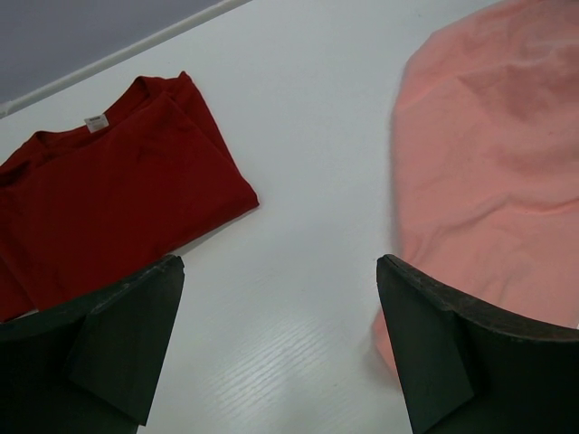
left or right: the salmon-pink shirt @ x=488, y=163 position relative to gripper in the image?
right

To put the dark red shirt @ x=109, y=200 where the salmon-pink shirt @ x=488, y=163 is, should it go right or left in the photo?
right

